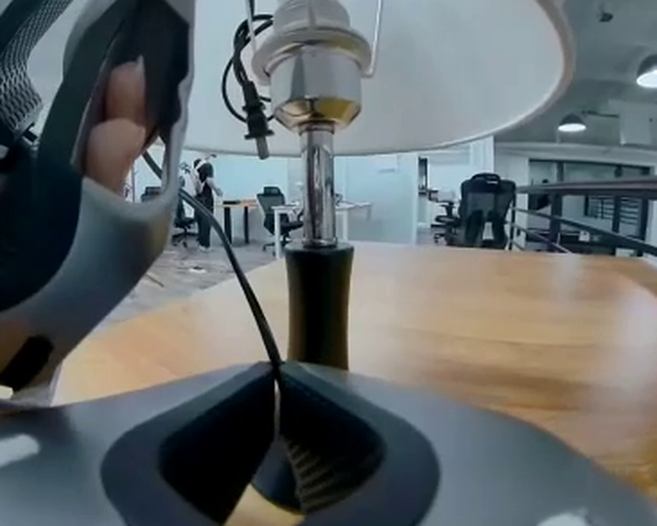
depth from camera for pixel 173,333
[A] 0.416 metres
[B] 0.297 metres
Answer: [B]
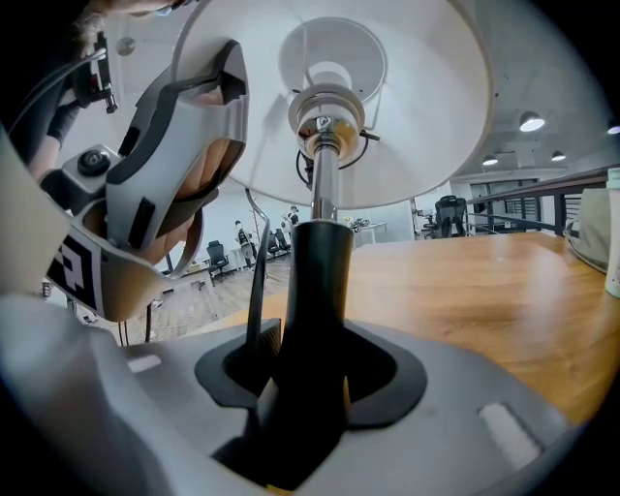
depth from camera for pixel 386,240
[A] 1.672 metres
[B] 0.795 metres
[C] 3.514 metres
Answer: [C]
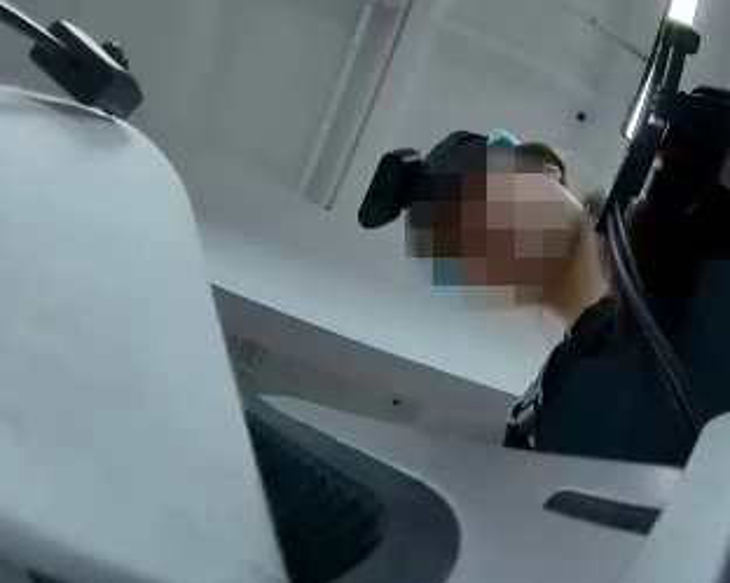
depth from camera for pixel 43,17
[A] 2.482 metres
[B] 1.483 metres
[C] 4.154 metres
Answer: [B]
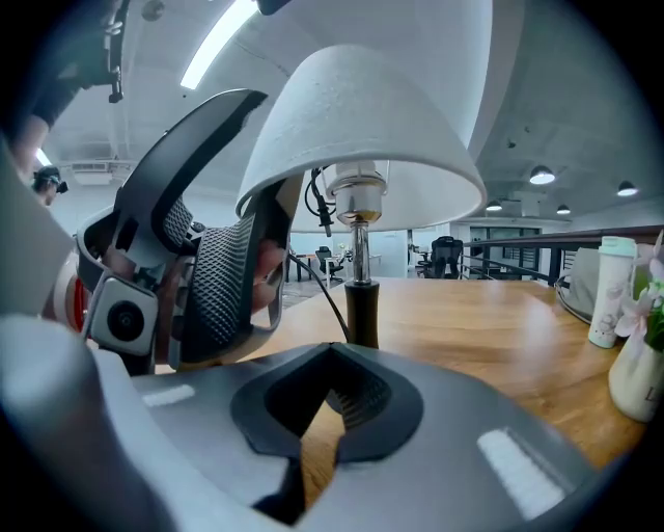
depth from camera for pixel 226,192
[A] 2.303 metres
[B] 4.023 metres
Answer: [B]
